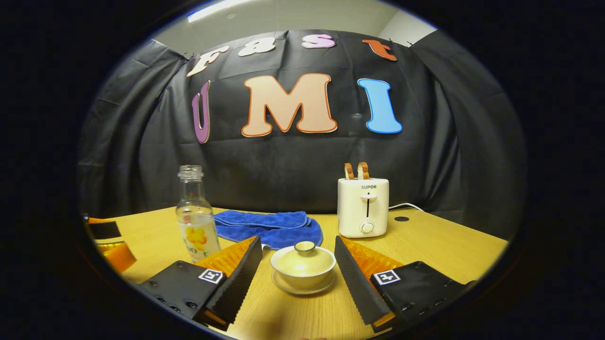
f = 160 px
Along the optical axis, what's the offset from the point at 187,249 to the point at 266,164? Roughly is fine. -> 0.43m, approximately.
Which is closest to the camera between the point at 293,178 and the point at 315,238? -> That's the point at 315,238.
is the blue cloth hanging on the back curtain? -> No, it's lying on the table.
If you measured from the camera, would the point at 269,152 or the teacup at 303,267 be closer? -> It looks like the teacup at 303,267 is nearer.
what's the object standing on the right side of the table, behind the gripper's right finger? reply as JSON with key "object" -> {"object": "white toaster"}
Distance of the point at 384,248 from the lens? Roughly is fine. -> Maybe 0.27m.
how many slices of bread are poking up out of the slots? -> Two slices
